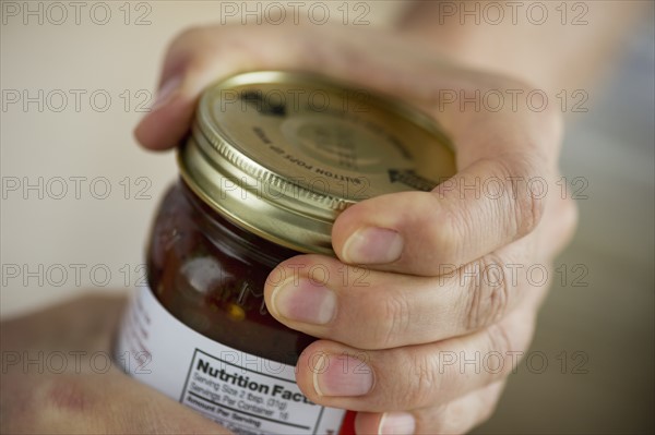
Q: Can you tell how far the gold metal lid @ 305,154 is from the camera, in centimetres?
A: about 27.3cm
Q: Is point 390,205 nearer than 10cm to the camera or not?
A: no
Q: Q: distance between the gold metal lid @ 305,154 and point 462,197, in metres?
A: about 0.043m
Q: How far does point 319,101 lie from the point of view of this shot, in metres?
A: about 0.307m
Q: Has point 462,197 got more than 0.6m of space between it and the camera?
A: no
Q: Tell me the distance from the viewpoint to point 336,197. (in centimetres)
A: about 25.0cm
